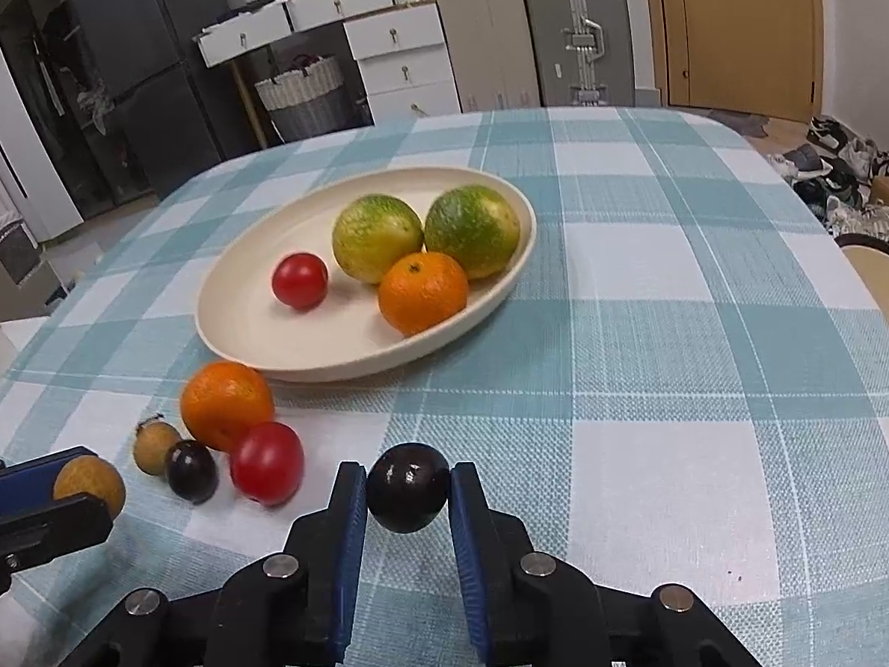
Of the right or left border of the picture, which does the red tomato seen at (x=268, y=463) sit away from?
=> Right.
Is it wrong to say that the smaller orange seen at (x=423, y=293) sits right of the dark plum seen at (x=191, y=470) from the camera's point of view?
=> No.
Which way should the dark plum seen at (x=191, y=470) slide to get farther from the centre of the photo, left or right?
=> Left.
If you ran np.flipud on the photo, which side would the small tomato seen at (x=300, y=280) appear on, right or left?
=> Left.
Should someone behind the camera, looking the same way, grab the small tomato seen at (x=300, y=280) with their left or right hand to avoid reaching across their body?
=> Left.
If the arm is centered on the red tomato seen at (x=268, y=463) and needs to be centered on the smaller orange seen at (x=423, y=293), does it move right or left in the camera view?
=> Right.
